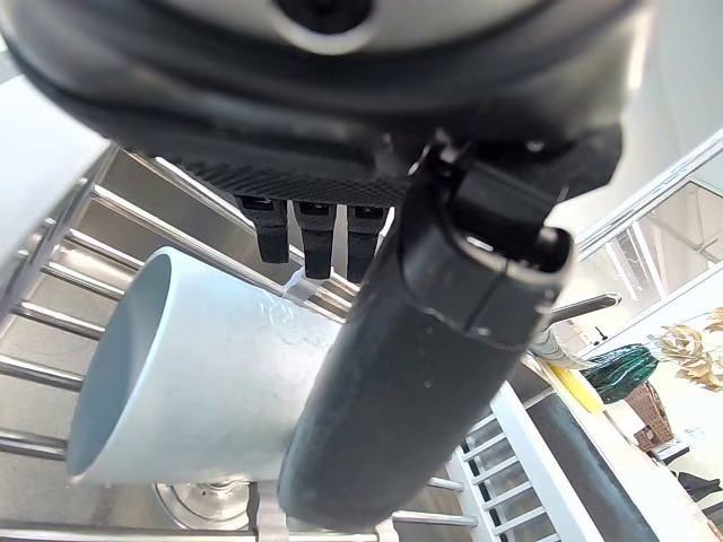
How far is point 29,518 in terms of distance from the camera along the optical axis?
0.385ft

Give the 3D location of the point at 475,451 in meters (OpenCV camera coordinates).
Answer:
(0.089, 0.152, 0.313)

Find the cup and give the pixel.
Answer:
[191,373]

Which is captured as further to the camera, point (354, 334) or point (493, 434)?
point (493, 434)

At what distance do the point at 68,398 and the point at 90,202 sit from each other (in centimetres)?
12.0

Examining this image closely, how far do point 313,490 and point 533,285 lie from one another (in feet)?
0.206

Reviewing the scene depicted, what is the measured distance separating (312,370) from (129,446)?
0.054 m

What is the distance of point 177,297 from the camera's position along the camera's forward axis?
4.18 inches

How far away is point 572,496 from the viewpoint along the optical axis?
0.266 metres

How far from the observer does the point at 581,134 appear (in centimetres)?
5.2

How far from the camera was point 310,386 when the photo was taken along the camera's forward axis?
11.9cm

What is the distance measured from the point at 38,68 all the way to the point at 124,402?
0.118 meters

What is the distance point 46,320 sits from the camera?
161 mm

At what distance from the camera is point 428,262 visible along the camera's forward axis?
55 millimetres

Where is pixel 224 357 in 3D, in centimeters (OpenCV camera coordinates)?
(-4.7, 2.2, 10.6)

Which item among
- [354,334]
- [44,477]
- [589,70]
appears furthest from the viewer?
[44,477]

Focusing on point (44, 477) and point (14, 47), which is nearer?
point (14, 47)

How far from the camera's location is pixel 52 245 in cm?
18.6
